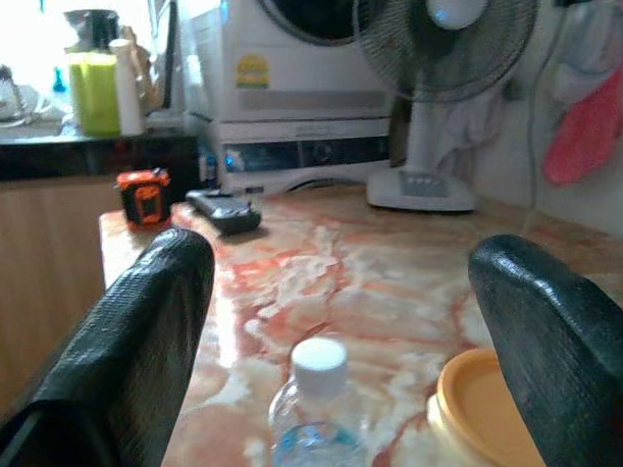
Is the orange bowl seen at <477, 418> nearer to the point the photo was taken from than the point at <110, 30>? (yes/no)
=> yes
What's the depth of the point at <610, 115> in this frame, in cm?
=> 84.8 cm
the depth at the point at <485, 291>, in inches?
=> 3.8 in
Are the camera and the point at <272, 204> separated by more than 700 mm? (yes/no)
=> yes
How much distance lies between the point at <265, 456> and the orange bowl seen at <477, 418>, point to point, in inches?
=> 6.3 in
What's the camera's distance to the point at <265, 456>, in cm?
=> 31.5 cm
